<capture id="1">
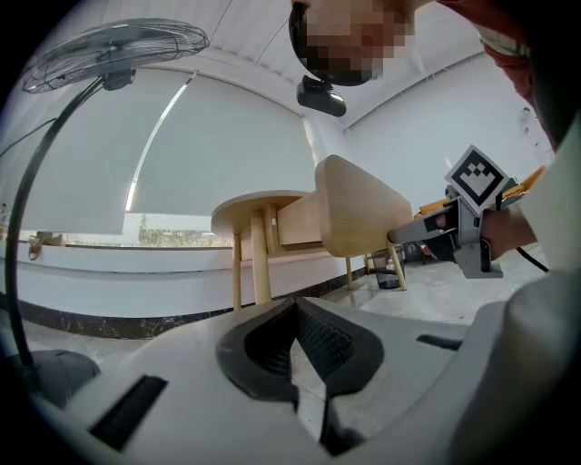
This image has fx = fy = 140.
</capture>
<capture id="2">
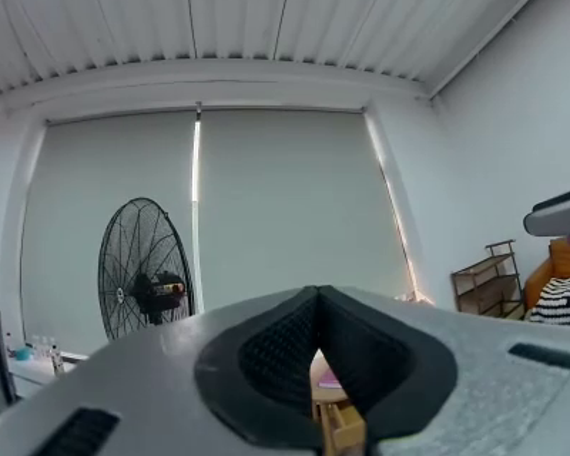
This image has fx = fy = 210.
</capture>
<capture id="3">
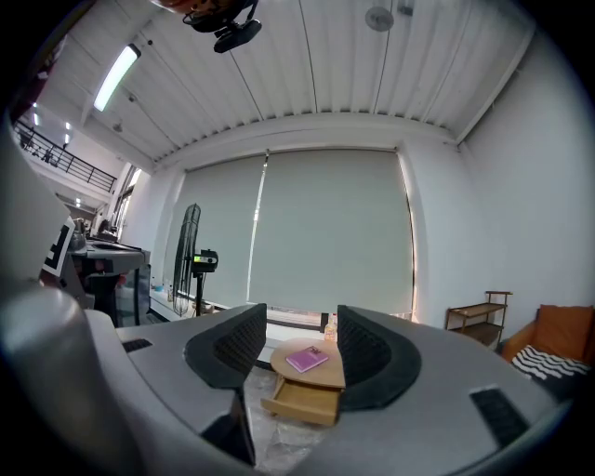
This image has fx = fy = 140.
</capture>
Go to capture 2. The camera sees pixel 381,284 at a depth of 183 centimetres.
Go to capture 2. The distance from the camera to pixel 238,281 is 165 centimetres.
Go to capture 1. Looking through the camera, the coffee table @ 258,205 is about 31 centimetres away.
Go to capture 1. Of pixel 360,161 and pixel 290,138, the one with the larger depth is pixel 360,161.
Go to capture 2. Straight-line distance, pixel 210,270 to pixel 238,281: 23 centimetres.
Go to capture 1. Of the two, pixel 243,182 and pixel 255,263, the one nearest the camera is pixel 255,263.
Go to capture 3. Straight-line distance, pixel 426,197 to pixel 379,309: 132 centimetres.
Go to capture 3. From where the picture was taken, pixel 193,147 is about 195 centimetres away.
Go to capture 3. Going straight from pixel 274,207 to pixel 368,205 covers 111 centimetres.
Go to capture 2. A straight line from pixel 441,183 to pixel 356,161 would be 102 centimetres long.
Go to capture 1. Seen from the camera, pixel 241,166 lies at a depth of 105 centimetres.
